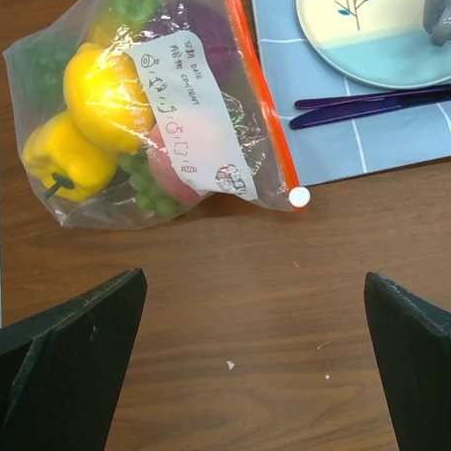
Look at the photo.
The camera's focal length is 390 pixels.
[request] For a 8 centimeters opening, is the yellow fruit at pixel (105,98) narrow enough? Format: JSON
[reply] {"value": true}
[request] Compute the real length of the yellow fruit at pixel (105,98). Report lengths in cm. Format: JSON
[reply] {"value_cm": 8.9}
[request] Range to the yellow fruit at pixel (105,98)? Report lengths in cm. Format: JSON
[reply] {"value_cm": 28.2}
